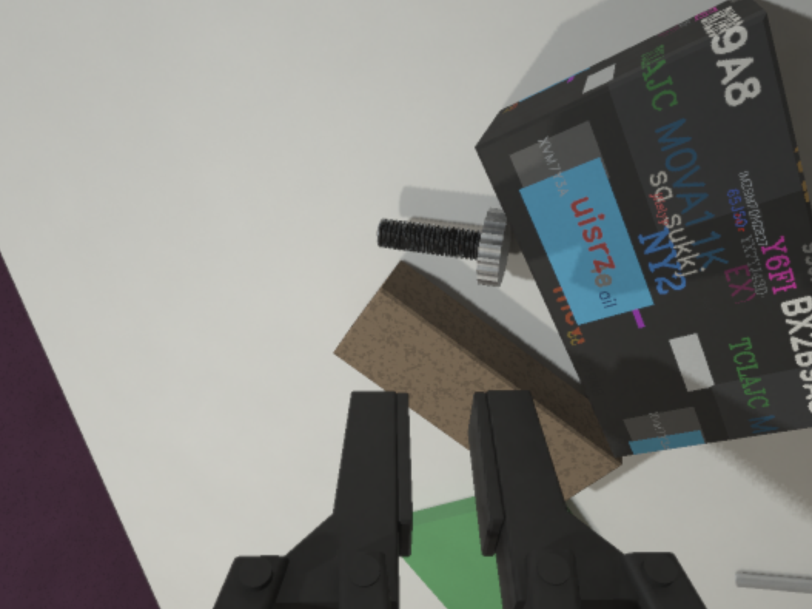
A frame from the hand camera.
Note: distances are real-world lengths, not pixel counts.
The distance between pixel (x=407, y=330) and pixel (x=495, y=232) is 3.7 centimetres.
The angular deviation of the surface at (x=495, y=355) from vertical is 0°.
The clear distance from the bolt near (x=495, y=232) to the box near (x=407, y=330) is 0.7 centimetres.
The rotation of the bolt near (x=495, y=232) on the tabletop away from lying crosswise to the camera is 0°.
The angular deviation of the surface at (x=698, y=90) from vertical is 90°.
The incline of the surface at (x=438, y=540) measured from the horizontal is 0°.
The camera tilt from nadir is 35°.
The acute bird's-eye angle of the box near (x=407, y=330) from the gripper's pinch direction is 32°.
